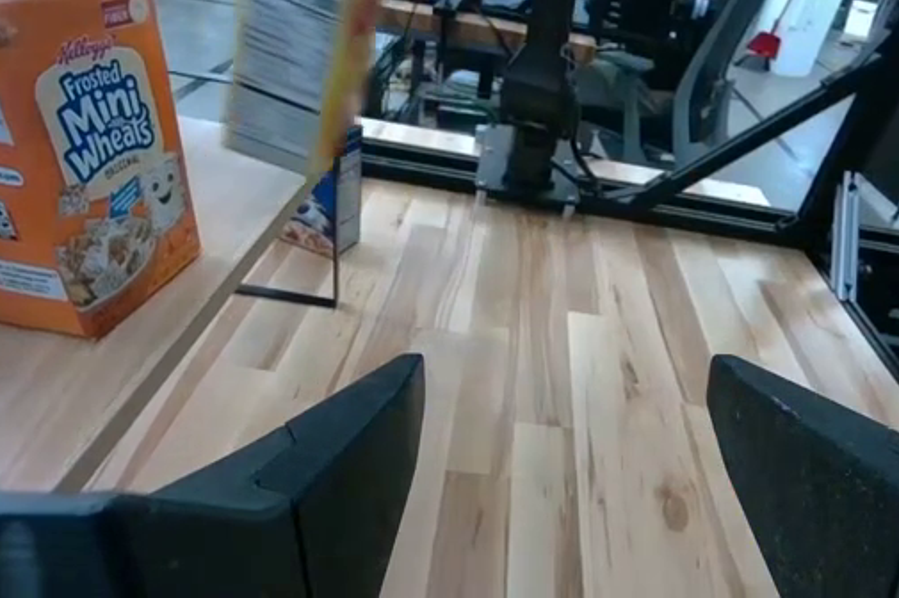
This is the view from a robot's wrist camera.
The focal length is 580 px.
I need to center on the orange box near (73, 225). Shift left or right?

left

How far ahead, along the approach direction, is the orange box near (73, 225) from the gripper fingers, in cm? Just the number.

9.7

